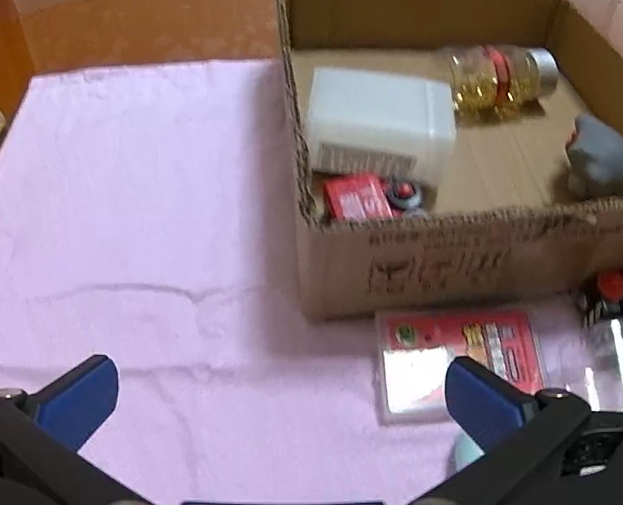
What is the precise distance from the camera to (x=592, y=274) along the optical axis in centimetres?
26.2

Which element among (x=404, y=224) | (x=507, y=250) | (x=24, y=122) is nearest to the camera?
(x=404, y=224)

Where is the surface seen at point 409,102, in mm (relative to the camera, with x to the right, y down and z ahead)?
(56, -84, 283)

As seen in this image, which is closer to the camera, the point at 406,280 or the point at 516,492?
the point at 516,492

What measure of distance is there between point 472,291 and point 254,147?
0.567 ft

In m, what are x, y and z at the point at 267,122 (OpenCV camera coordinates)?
(-0.030, -0.092, 0.360)

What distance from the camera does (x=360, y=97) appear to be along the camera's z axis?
0.284 meters

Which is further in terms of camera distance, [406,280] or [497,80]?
[497,80]

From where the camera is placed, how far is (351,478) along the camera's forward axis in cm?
21.9

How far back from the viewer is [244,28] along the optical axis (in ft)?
1.468

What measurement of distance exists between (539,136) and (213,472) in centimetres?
30.5

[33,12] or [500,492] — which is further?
[33,12]

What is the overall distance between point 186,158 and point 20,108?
0.568 feet

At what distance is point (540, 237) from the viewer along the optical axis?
22.8 centimetres

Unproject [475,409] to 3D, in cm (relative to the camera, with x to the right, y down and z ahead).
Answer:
(4.0, 3.9, 11.9)

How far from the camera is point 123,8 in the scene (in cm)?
47.8

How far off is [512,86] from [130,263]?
0.895ft

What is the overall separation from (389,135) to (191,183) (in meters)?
0.129

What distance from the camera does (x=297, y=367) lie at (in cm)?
25.1

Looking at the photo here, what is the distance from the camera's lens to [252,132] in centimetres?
35.3

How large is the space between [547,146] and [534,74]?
5.1 cm

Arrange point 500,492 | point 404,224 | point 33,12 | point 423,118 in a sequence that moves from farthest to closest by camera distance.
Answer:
point 33,12
point 423,118
point 404,224
point 500,492

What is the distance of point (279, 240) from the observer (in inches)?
11.70
